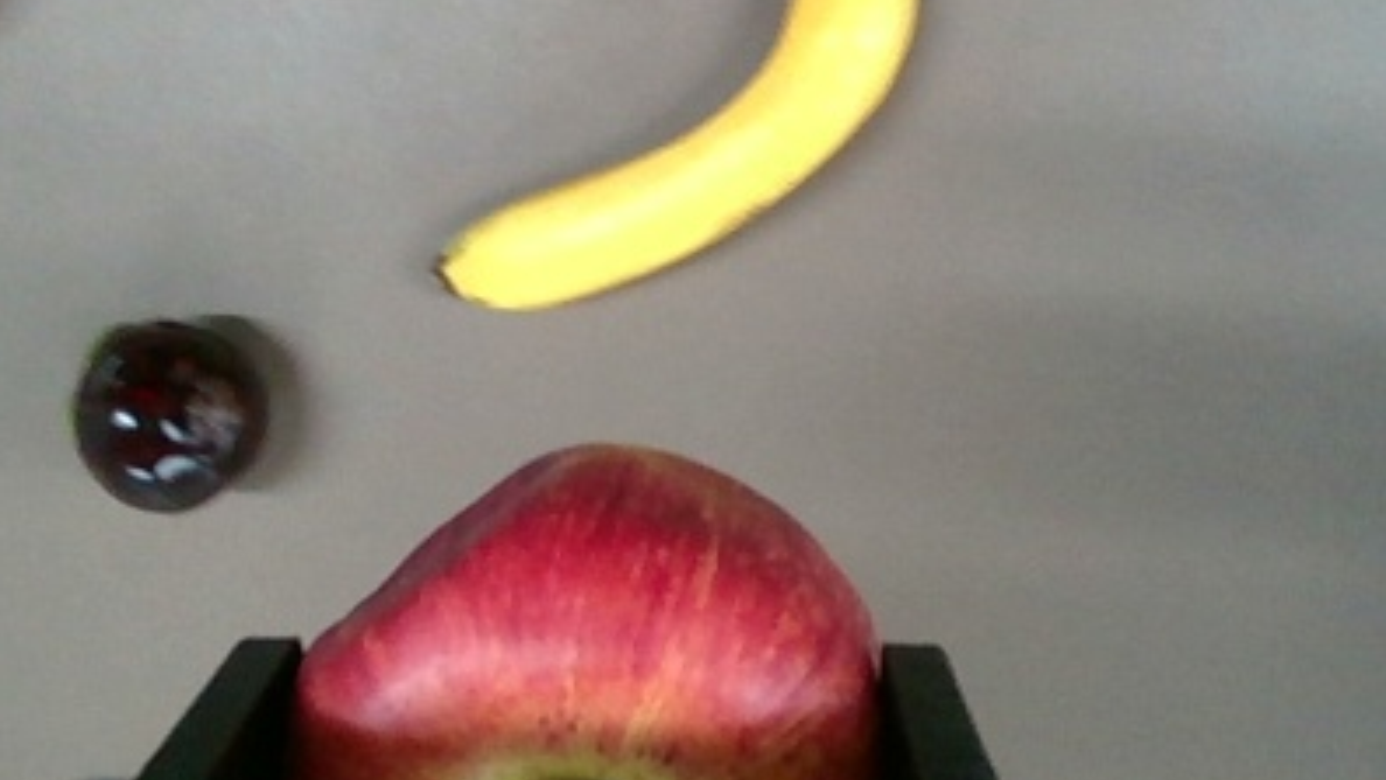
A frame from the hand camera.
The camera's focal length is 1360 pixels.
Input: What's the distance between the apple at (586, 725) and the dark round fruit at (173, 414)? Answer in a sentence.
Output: A straight line from the apple to the dark round fruit would be 0.326 m long.
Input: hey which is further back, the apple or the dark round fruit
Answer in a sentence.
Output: Of the apple and the dark round fruit, the one sitting further away is the dark round fruit.
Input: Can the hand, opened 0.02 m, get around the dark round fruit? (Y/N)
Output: N
